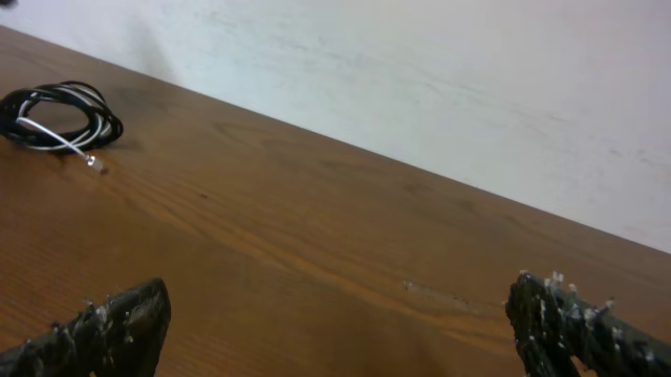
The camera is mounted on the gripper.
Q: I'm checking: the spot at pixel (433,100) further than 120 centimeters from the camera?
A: No.
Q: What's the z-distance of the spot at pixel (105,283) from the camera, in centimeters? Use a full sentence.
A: The distance from the camera to the spot at pixel (105,283) is 28.0 centimeters.
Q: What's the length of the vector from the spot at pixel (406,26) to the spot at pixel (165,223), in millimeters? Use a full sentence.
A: Measured in 3D, the distance from the spot at pixel (406,26) to the spot at pixel (165,223) is 465 millimeters.
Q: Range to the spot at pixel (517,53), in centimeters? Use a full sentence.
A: Measured from the camera, the spot at pixel (517,53) is 52.8 centimeters away.
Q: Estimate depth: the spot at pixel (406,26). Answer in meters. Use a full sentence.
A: Along the camera's viewing axis, the spot at pixel (406,26) is 0.552 meters out.
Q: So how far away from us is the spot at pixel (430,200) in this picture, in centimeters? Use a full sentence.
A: The spot at pixel (430,200) lies at roughly 54.7 centimeters from the camera.
